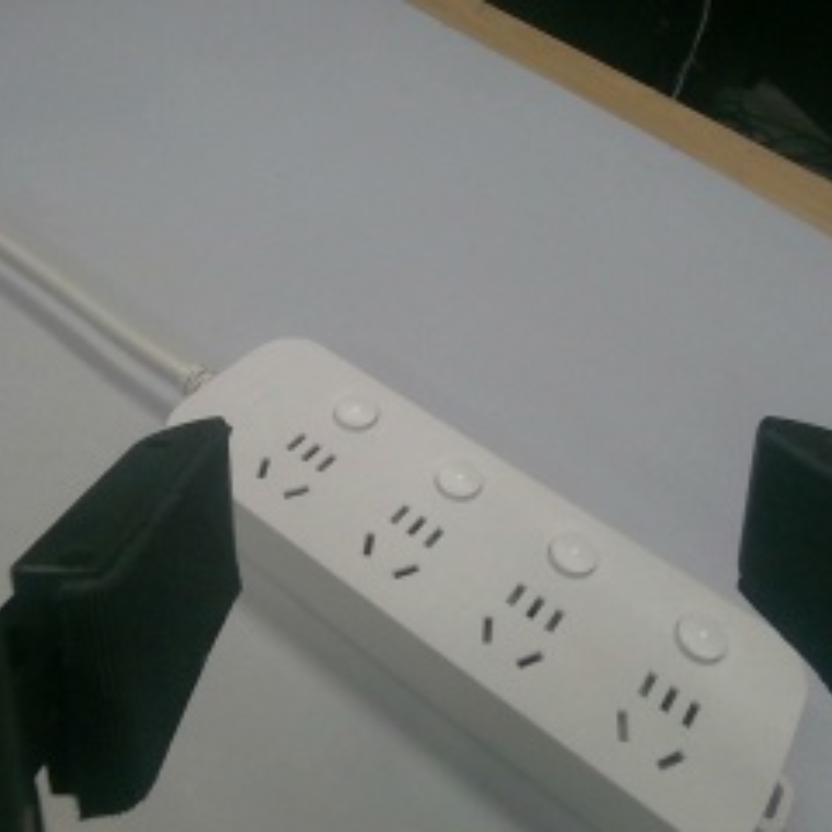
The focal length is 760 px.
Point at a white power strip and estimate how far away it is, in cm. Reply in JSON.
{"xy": [622, 684], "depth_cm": 19.7}
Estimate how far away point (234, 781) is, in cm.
20.0
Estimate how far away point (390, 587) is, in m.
0.208
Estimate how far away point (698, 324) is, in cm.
34.4
